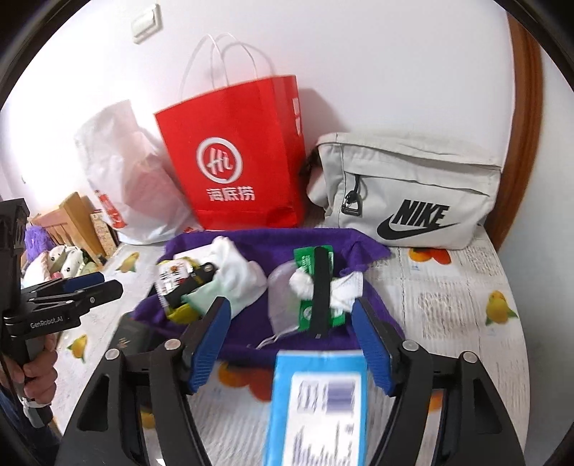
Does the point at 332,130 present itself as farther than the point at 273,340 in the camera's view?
Yes

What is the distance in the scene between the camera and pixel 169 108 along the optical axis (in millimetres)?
276

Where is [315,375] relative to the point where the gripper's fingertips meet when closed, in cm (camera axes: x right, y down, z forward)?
(2.1, 8.3, 4.7)

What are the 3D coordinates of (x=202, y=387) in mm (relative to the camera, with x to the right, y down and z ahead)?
(-115, 185, 223)

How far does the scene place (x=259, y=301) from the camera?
310mm

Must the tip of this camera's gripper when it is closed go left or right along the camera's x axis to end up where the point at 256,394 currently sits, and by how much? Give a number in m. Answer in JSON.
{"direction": "left", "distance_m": 0.043}

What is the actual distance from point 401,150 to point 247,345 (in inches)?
13.52

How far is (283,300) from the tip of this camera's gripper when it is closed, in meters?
0.16

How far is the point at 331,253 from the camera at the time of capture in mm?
308

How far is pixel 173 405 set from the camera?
0.04 metres

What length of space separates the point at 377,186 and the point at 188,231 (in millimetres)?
388

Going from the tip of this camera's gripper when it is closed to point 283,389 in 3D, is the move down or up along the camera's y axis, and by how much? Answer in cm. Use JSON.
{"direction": "down", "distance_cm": 9.7}

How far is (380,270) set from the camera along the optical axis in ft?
1.07

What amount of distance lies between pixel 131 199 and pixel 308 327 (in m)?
0.39

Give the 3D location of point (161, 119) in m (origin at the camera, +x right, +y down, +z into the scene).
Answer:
(-0.228, -0.218, 0.291)

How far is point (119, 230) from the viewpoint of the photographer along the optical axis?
395 mm

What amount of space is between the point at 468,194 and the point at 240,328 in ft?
1.32

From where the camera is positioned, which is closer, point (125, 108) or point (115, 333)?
point (115, 333)

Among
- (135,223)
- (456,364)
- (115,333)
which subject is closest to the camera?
(456,364)

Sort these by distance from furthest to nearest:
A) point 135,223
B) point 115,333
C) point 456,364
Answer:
1. point 135,223
2. point 115,333
3. point 456,364

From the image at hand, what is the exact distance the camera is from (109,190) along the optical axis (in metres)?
0.31

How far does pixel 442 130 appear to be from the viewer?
31.9cm

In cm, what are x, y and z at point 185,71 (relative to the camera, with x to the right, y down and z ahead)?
(-22.3, -36.2, 31.8)

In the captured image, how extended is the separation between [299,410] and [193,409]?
15.2cm

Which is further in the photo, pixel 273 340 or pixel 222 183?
pixel 222 183

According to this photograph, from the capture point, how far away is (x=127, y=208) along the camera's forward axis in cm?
33.9

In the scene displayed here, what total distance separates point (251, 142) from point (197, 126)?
98 mm
